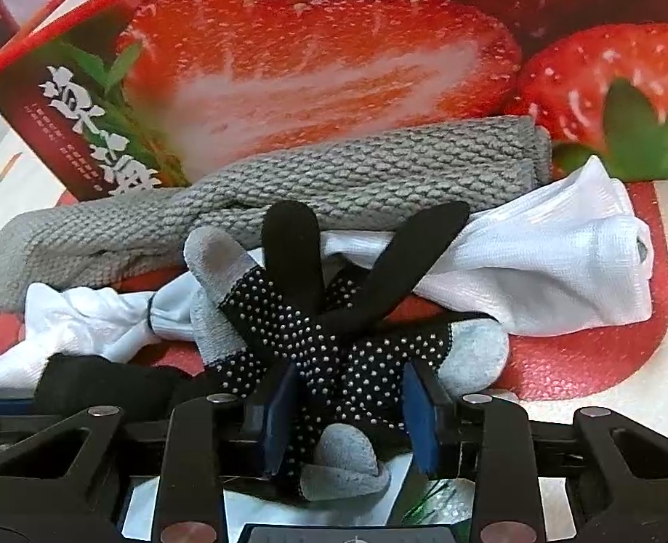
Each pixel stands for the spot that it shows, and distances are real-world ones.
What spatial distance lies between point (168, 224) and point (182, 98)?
5.5 centimetres

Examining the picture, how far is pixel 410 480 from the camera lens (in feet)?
0.441

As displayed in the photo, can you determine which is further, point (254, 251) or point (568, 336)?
point (254, 251)

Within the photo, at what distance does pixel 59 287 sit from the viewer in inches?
10.00

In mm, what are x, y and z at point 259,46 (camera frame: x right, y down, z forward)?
(-25, -74, 169)

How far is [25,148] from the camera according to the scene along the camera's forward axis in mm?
488

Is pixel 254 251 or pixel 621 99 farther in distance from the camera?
pixel 254 251

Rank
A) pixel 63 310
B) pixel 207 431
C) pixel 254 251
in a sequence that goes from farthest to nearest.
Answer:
1. pixel 63 310
2. pixel 254 251
3. pixel 207 431

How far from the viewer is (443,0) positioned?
0.140m

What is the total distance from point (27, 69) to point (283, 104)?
121mm

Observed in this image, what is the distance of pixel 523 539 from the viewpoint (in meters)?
0.056

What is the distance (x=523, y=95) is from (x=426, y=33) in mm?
38

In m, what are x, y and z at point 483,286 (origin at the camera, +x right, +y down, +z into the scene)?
(0.045, 0.005, 0.161)

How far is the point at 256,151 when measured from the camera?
0.699 feet

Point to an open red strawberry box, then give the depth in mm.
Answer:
(412, 33), 153 mm

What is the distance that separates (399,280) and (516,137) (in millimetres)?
58

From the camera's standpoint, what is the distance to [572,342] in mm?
159

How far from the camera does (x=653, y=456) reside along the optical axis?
0.233 feet
